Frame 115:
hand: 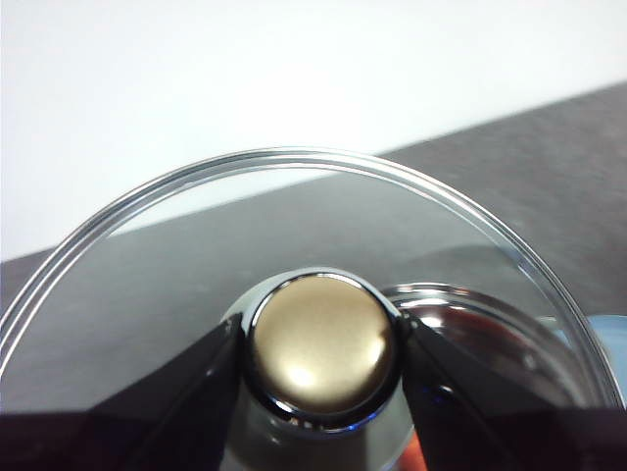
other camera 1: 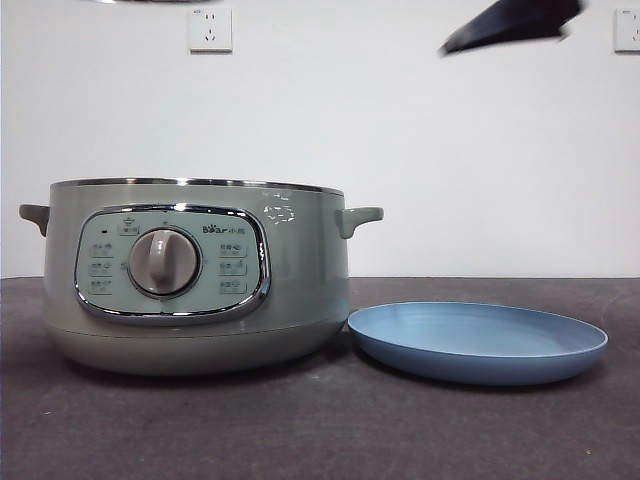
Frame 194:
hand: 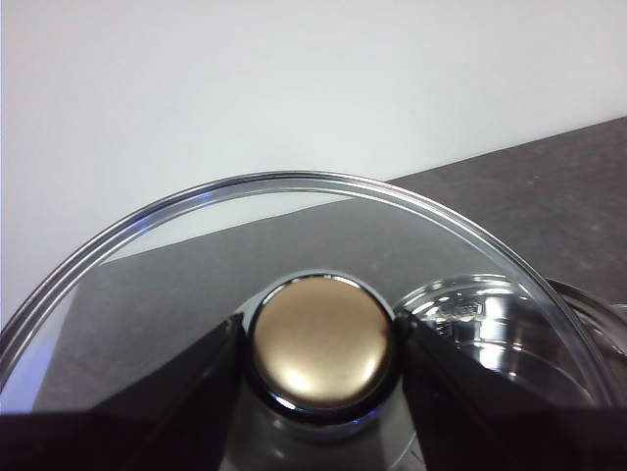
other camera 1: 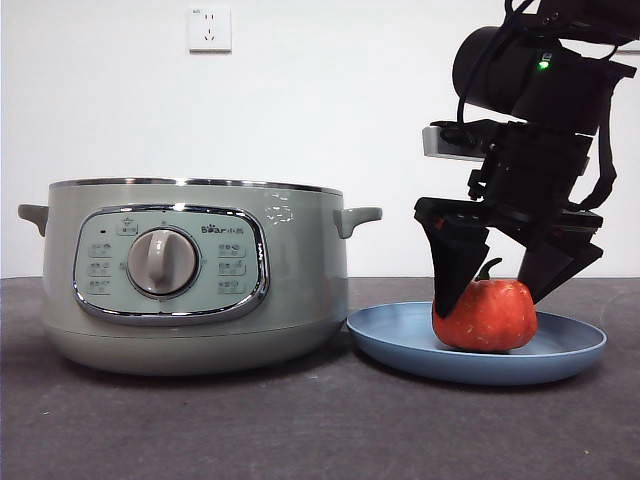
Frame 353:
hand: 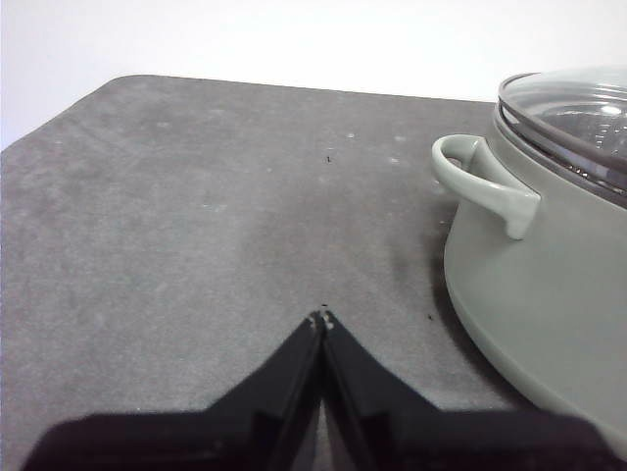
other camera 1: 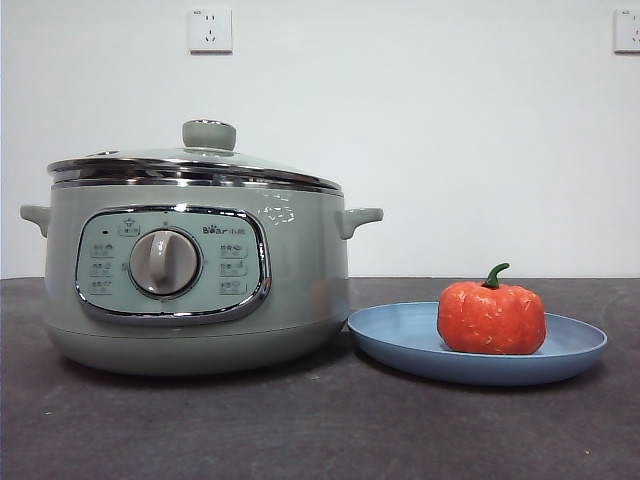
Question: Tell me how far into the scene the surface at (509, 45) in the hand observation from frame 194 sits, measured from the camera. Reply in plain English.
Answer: From the lens, the surface at (509, 45) in the hand observation from frame 194 is about 0.750m away.

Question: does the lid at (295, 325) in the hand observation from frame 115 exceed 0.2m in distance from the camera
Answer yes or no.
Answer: No

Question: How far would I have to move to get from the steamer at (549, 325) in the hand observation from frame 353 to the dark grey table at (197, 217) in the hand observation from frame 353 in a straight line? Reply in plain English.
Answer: distance from the steamer at (549, 325) in the hand observation from frame 353 to the dark grey table at (197, 217) in the hand observation from frame 353 is roughly 0.286m

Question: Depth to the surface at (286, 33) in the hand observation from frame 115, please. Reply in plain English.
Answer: Along the camera's viewing axis, the surface at (286, 33) in the hand observation from frame 115 is 0.648m out.

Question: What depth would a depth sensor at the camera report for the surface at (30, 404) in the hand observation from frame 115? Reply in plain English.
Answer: The estimated depth of the surface at (30, 404) in the hand observation from frame 115 from the camera is 0.532m.

